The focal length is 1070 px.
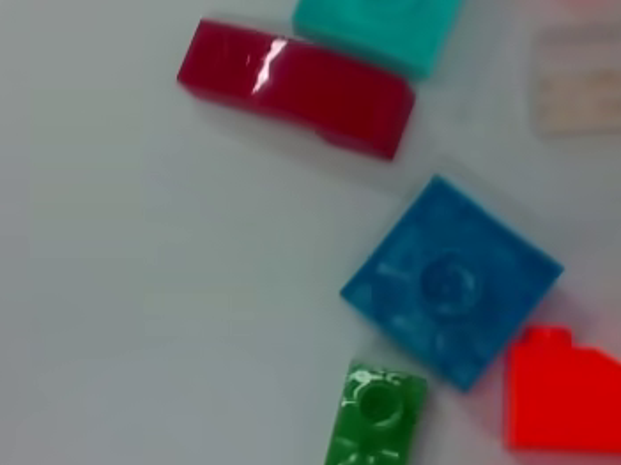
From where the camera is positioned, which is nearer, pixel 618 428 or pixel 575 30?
pixel 618 428

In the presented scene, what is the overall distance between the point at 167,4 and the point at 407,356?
0.096 m

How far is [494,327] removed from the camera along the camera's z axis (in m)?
0.214

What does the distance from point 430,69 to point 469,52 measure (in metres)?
0.014

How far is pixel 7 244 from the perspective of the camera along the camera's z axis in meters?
0.233

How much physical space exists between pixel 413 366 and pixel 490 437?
2.1cm

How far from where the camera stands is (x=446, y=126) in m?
0.231

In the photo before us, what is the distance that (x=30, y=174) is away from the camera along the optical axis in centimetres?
23.6

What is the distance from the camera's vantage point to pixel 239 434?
8.70 inches

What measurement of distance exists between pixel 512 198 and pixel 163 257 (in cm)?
7.5

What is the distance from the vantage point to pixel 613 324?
22.0 centimetres

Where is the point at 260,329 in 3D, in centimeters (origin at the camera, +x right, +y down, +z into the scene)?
(-1.0, 2.1, 22.5)

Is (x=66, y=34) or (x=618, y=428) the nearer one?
(x=618, y=428)

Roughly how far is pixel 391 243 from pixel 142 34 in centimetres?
7.5

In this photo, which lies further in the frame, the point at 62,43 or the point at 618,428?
the point at 62,43

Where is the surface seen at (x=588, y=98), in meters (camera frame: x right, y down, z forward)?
(0.058, -0.028, 0.229)

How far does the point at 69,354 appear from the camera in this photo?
0.745 feet

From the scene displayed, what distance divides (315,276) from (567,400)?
0.056m

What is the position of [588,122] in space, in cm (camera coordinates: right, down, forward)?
(5.8, -2.3, 22.8)

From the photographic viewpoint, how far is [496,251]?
217mm

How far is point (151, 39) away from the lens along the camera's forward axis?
0.789ft
